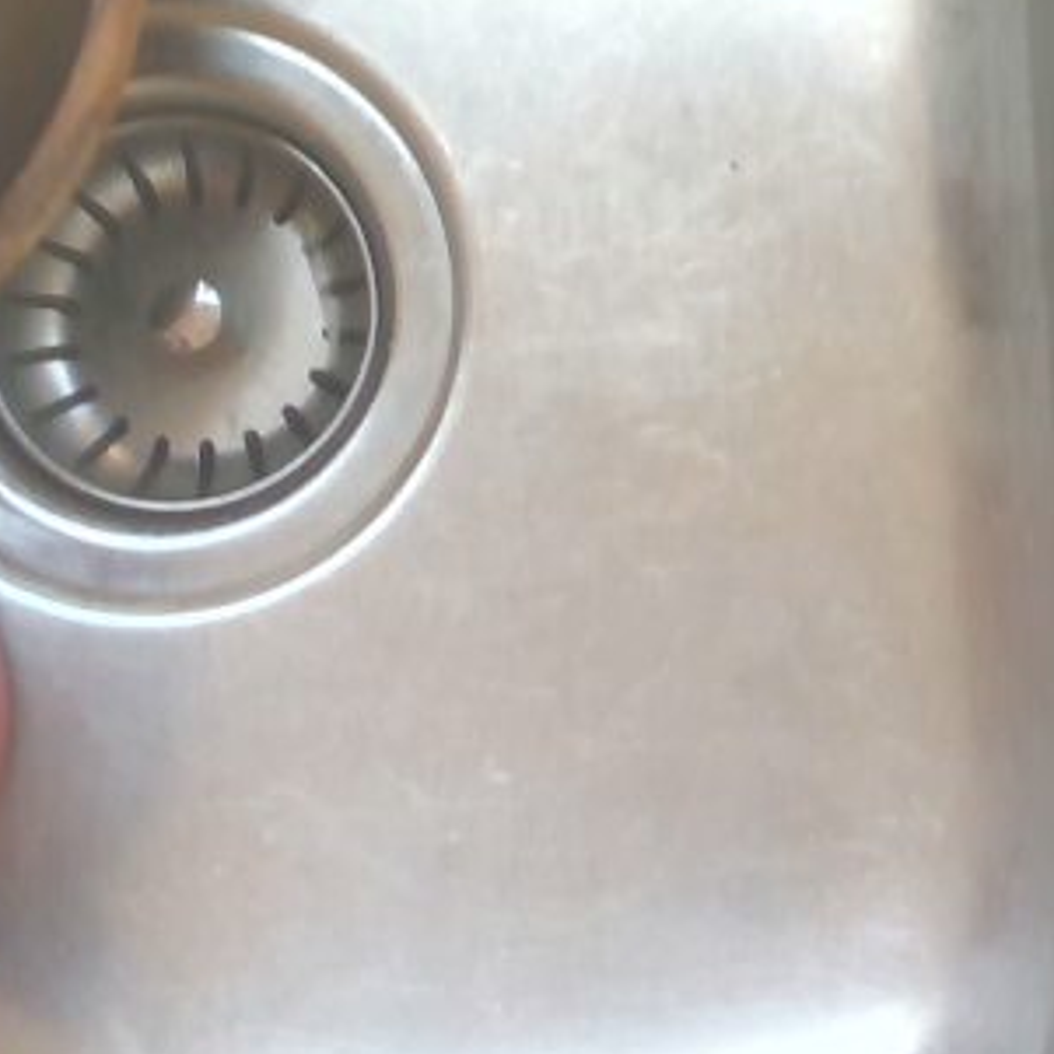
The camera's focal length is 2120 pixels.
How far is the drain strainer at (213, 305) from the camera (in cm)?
41.4
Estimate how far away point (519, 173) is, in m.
0.42
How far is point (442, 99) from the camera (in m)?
0.42
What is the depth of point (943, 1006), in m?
0.41
